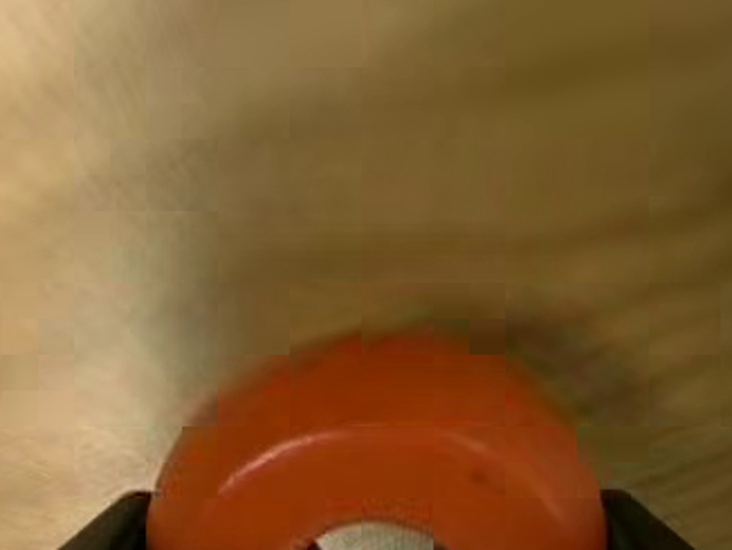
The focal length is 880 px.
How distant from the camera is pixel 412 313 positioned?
10.9 cm

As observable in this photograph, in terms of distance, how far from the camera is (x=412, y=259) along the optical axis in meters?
0.107

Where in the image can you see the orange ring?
[297,483]

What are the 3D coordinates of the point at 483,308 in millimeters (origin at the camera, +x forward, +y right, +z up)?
(109, 15, -4)

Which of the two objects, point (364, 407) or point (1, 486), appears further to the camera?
point (1, 486)

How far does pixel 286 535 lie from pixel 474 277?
0.141ft

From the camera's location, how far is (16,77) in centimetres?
10.2

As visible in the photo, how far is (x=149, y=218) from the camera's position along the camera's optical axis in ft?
0.348

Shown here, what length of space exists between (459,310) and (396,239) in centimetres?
1.2

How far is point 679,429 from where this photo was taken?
113 mm

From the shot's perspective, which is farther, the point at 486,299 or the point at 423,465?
the point at 486,299

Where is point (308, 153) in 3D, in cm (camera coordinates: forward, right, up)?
(10.4, -0.7, 1.4)

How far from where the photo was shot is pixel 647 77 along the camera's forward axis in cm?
10.2

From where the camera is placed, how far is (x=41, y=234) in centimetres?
10.7

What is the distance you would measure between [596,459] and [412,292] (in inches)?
1.29

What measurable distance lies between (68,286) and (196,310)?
0.052 feet

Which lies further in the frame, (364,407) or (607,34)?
(607,34)

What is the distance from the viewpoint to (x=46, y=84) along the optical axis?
0.102 m
